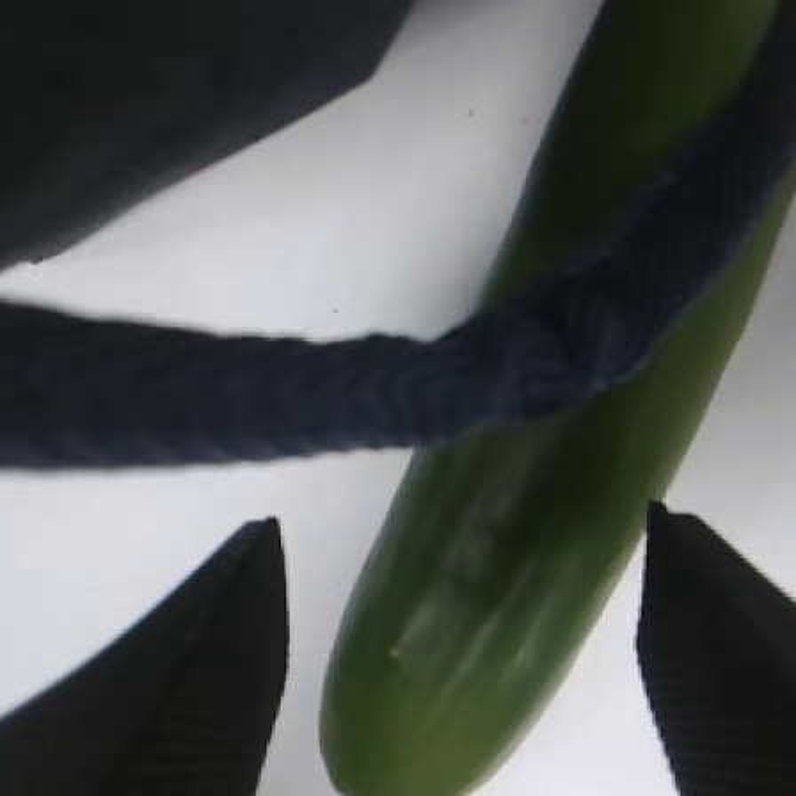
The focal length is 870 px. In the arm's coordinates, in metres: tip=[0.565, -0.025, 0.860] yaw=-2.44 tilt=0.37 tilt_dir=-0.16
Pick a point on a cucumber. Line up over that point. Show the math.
Cucumber: at (587, 482)
Where the gripper would land: (493, 533)
Gap right in the picture ≈ 0.014 m
Gap up in the picture ≈ 0.009 m
Picture right, in the arm's axes = (cos(yaw), sin(yaw)) = (cos(-2.44), sin(-2.44)) = (-0.764, -0.645)
Picture up, in the arm's axes = (-sin(yaw), cos(yaw)) = (0.645, -0.764)
Move = gap right × picture right + gap up × picture up = 0.014 × (-0.764, -0.645) + 0.009 × (0.645, -0.764) = (-0.005, -0.016) m
New position = tip + move = (0.565, -0.025) + (-0.005, -0.016) = (0.560, -0.041) m
Length of the move = √((-0.005)² + (-0.016)²) = 0.017 m
Lined up already (within 0.02 m)? 0.017 < 0.02, so yes
